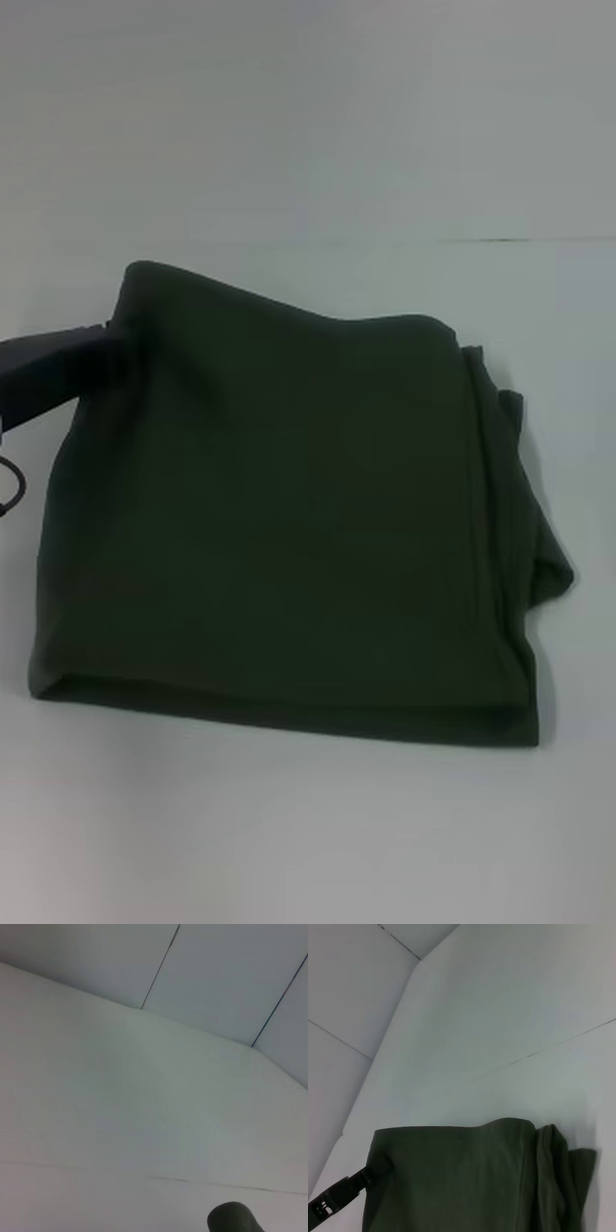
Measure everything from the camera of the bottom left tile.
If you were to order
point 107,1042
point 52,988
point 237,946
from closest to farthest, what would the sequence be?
point 107,1042, point 52,988, point 237,946

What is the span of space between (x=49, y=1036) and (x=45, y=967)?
0.33m

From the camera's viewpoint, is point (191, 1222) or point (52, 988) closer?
point (191, 1222)

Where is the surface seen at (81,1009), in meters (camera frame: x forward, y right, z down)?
(0.725, -0.135, -0.128)

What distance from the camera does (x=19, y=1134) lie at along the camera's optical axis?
1.077ft

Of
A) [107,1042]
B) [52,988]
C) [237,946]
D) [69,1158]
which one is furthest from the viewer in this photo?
[237,946]

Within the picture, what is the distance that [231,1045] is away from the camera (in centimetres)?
105.1

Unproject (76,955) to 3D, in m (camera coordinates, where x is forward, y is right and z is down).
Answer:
(0.820, -0.163, -0.259)

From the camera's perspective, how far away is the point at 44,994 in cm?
70.4

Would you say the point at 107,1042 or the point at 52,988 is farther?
the point at 52,988

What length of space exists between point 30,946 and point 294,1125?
1.981 feet

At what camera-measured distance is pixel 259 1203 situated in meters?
0.41

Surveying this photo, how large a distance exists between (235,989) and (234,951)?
0.10 metres

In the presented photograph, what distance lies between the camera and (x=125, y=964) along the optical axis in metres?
0.87

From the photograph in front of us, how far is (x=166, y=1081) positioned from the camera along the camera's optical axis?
0.59 metres

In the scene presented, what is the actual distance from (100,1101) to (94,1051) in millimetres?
144

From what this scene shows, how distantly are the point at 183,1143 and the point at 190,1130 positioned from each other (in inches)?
1.49

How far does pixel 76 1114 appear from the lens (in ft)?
1.30

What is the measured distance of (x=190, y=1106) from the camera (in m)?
0.55

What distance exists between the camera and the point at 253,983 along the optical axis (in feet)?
3.39

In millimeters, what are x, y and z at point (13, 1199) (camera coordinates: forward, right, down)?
(266, -97, 84)

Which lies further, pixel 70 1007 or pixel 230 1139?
pixel 70 1007

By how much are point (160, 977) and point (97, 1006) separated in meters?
0.20
